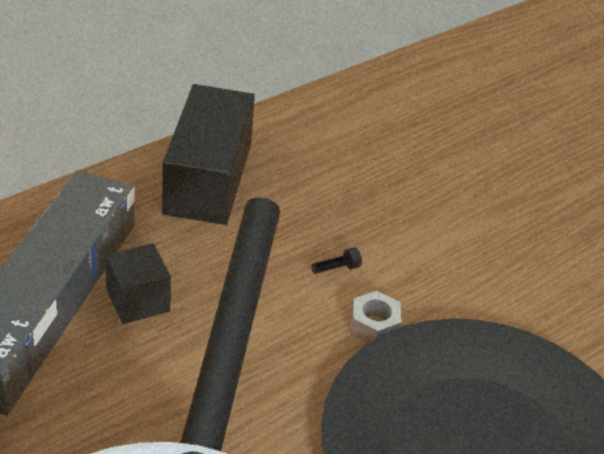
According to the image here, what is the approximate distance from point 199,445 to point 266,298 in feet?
0.73

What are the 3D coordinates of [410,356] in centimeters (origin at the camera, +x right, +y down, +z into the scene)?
(7.2, 8.5, 76.1)

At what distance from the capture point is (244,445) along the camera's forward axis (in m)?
0.71

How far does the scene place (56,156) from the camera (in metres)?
1.83

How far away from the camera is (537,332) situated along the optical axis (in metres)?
0.80

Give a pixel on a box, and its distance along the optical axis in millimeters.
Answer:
[207, 154], 832 millimeters

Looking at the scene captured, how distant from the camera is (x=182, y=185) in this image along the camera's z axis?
83.4 centimetres

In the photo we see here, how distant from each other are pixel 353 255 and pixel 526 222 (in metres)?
0.15

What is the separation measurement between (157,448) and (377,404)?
188 millimetres

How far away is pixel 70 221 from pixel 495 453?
321mm

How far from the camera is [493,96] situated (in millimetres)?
1008

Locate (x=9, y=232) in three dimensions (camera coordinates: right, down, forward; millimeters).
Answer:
(-210, 4, 829)

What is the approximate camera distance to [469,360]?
766 mm

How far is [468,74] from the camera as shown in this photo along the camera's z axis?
3.378 feet

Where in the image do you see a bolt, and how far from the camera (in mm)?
(347, 260), 824 mm

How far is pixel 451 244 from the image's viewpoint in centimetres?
86.1
